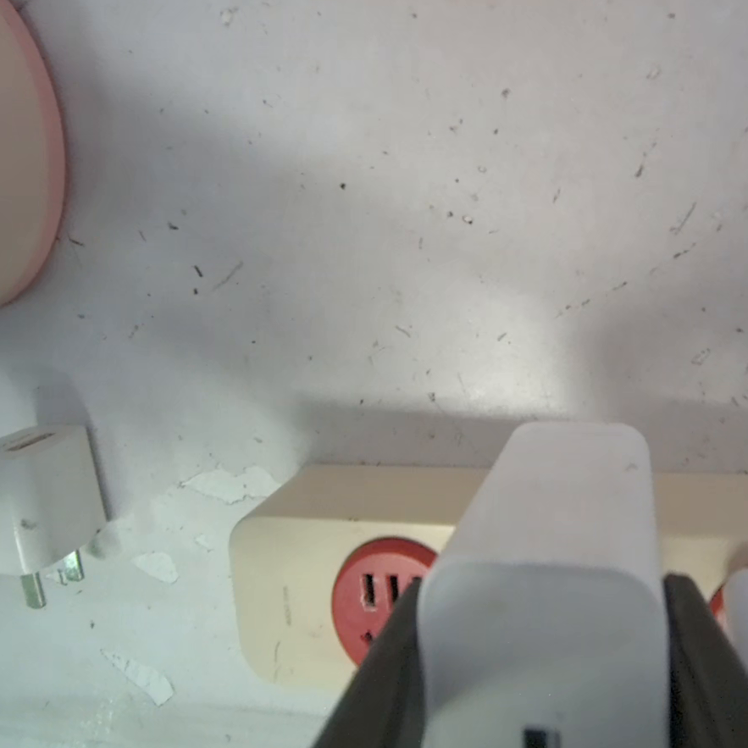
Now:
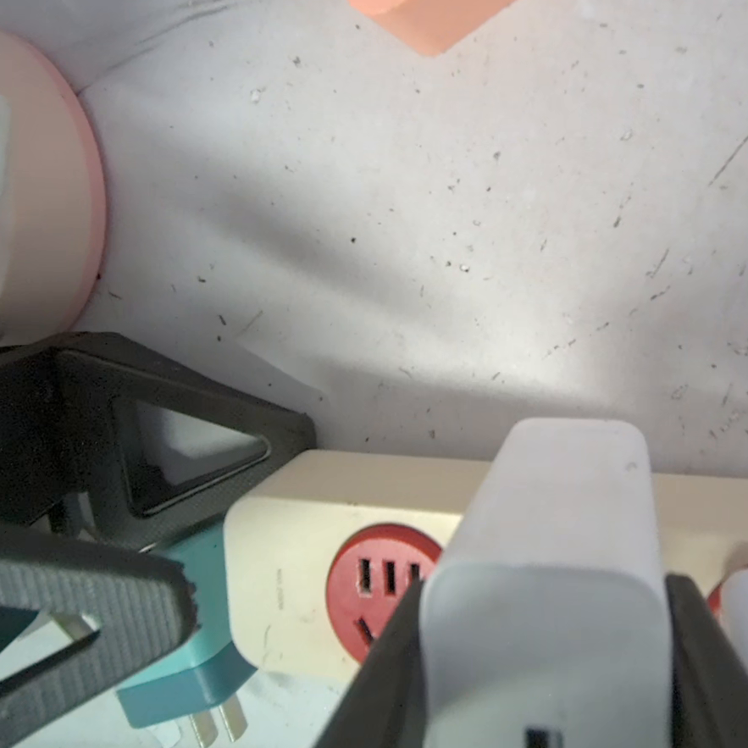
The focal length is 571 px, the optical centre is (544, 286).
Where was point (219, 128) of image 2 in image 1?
[186, 54]
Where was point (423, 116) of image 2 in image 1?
[421, 45]
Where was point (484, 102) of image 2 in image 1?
[491, 30]
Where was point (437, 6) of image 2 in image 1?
out of view
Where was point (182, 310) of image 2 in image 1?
[153, 260]
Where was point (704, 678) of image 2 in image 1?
on the gripper
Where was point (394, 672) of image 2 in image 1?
on the gripper
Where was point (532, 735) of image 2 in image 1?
moved
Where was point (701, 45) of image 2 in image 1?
out of view
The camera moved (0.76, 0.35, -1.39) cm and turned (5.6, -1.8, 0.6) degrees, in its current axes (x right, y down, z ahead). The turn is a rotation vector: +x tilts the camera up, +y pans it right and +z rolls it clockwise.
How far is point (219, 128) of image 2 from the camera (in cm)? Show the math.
Same point in image 1: (186, 54)
Lens distortion: small, but non-square pixels can throw off triangulation
Estimated depth ≈ 17.9 cm
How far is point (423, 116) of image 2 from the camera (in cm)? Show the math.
Same point in image 1: (421, 45)
Lens distortion: small, but non-square pixels can throw off triangulation
Estimated depth ≈ 16.3 cm
